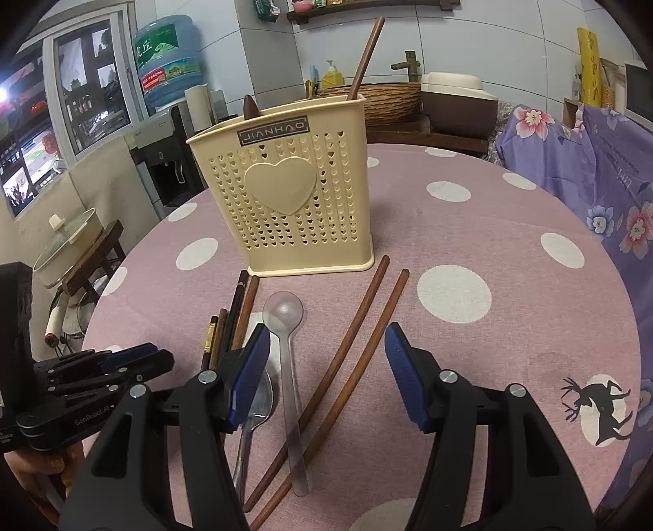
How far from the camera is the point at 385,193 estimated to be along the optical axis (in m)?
0.354

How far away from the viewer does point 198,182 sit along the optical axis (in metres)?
0.826

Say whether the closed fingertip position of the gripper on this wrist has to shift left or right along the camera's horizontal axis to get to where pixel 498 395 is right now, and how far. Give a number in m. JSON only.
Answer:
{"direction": "right", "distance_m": 0.059}

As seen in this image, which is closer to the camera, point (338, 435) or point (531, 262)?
point (338, 435)

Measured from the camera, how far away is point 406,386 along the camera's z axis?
8.3 cm

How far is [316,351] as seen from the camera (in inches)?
7.26

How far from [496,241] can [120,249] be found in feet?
2.648

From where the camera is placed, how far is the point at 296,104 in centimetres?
19.5

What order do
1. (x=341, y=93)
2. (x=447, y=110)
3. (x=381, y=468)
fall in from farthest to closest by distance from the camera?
(x=341, y=93), (x=447, y=110), (x=381, y=468)

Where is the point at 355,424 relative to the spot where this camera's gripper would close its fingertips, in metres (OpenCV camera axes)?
(0.017, 0.067, 0.008)

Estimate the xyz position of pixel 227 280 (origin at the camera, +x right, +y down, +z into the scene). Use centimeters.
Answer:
(-11.0, 1.8, 26.4)

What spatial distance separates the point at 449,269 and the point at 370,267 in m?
0.079

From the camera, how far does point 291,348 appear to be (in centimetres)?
18.9

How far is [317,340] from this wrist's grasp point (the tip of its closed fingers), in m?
0.068

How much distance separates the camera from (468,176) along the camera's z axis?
14.52 inches

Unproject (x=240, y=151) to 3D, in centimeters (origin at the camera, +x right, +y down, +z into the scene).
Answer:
(-6.5, -8.4, 16.7)

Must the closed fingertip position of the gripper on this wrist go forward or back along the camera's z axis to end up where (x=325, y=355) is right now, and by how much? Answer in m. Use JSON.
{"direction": "forward", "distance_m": 0.052}

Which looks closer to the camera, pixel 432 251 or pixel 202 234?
pixel 432 251

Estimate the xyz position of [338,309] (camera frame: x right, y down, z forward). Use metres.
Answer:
(0.010, 0.039, 0.212)

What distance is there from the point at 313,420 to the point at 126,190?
1136 millimetres

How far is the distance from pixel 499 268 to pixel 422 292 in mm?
92

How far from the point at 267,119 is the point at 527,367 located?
0.864ft

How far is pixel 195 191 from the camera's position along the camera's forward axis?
2.754 ft

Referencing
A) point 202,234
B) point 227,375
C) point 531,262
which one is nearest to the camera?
point 227,375

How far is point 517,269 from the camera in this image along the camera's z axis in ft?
0.670

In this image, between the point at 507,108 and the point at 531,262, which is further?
the point at 507,108
